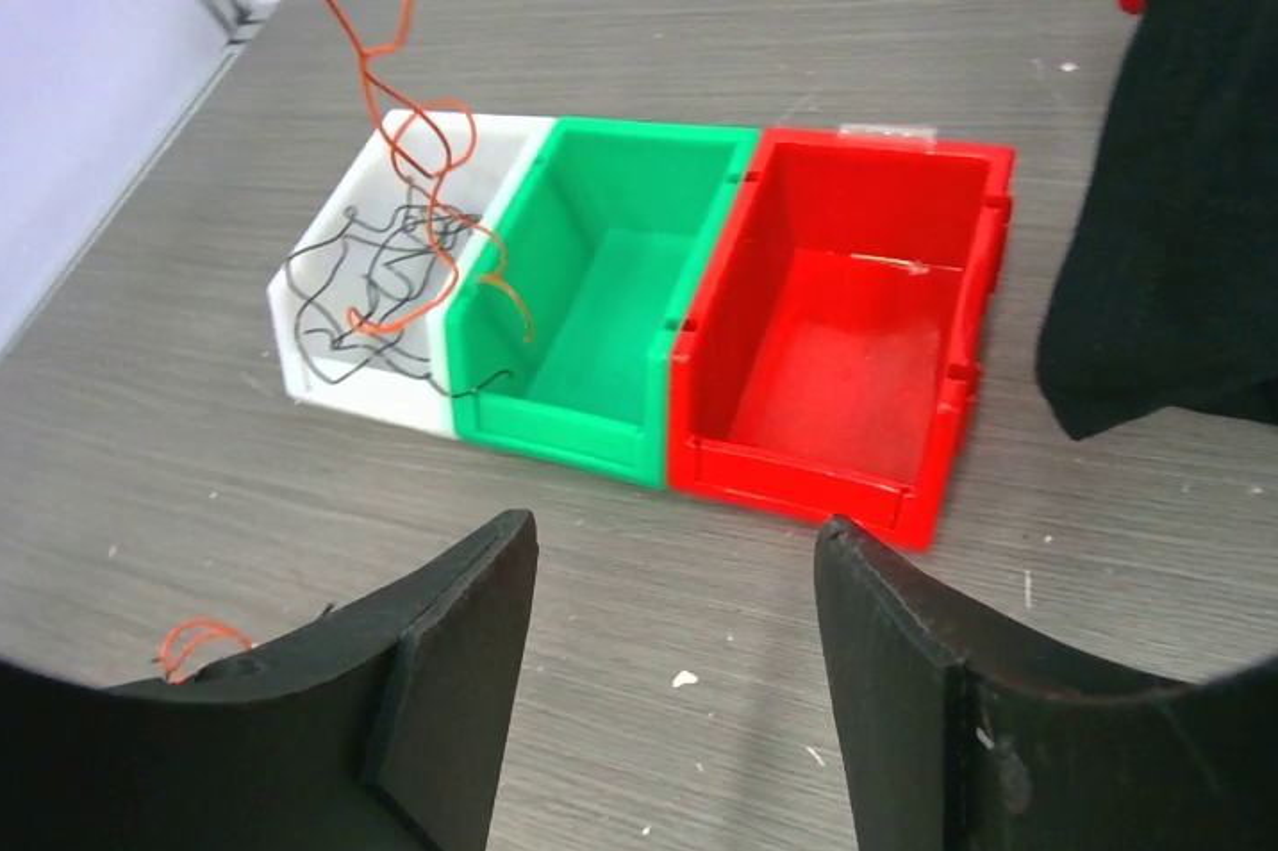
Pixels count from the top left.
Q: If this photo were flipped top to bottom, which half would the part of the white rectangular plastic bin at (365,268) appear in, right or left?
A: Left.
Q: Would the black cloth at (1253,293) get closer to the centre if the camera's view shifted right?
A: Yes.
